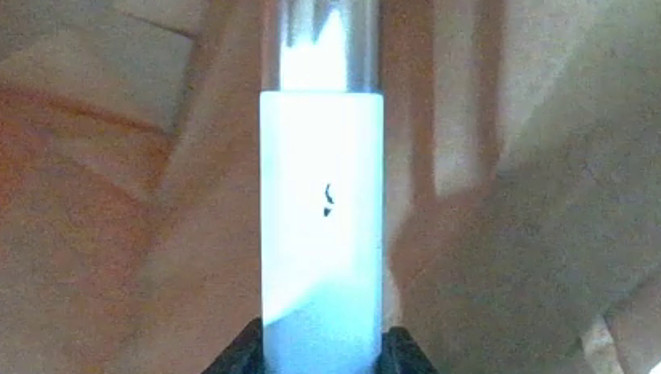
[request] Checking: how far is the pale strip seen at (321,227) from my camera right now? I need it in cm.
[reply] Around 12 cm
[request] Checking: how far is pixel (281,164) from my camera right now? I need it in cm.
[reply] Around 12 cm
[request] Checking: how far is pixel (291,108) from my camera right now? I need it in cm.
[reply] Around 12 cm
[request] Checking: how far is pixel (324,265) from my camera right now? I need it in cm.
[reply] Around 12 cm
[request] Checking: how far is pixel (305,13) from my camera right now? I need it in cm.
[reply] Around 12 cm
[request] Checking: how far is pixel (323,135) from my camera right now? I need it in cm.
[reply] Around 12 cm
